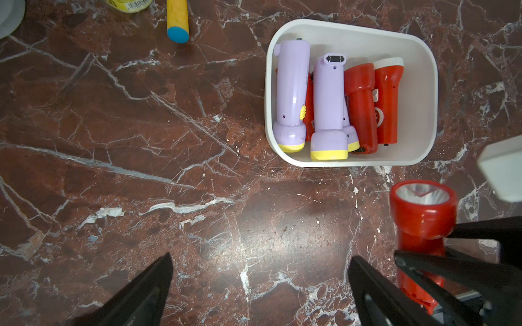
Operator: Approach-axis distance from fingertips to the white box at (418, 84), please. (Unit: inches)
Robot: 9.0 inches
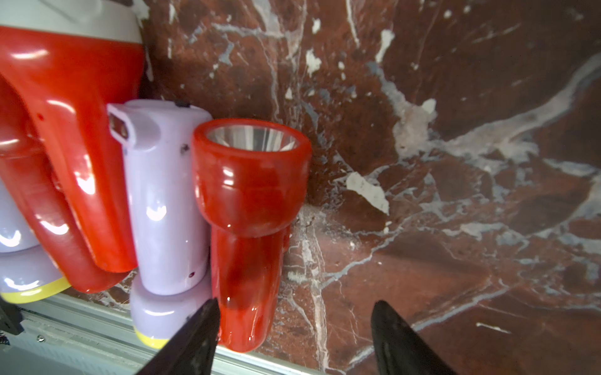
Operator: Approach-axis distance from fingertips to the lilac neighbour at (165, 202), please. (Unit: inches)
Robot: 0.7 inches
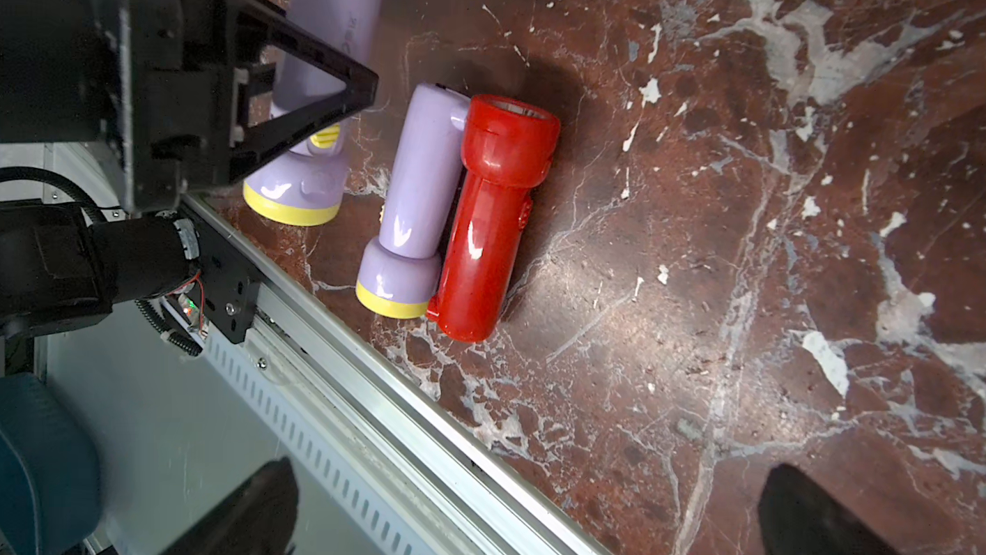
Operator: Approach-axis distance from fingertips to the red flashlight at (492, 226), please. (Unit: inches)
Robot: 5.7 inches
